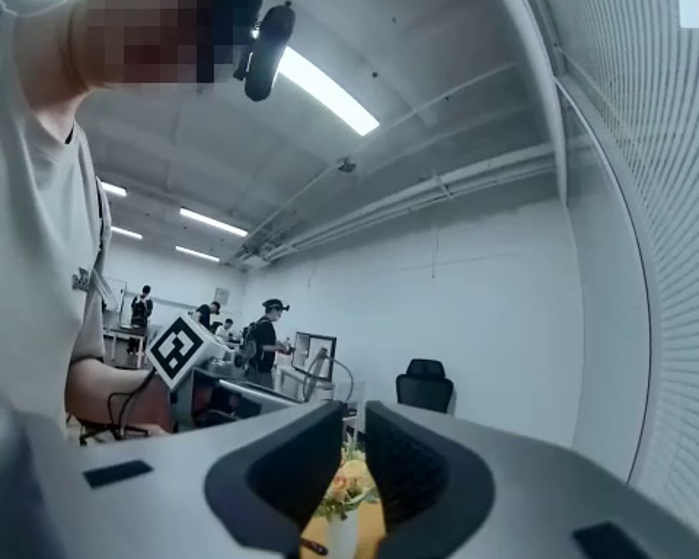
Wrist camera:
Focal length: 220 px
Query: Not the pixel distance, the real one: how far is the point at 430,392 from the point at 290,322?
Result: around 3.19 metres
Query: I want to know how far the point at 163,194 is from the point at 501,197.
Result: around 5.90 metres
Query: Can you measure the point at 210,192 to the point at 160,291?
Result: around 3.32 metres
